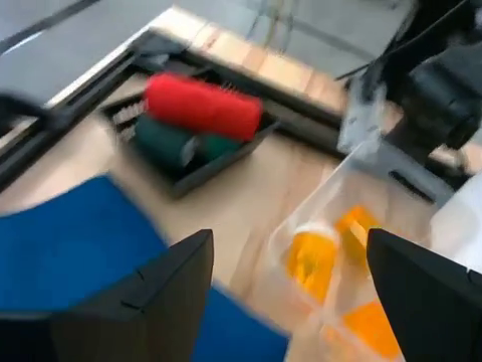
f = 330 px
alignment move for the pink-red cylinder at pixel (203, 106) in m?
left by 0.067 m, then up by 0.021 m
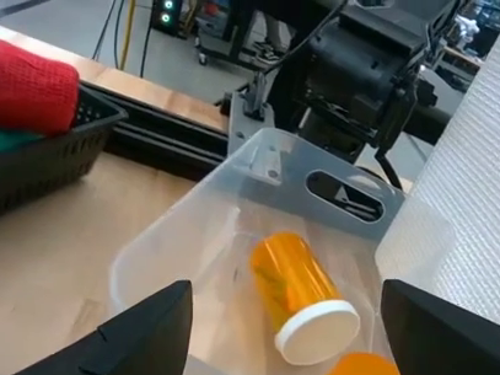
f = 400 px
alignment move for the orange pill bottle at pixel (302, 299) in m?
right by 0.015 m, then down by 0.052 m
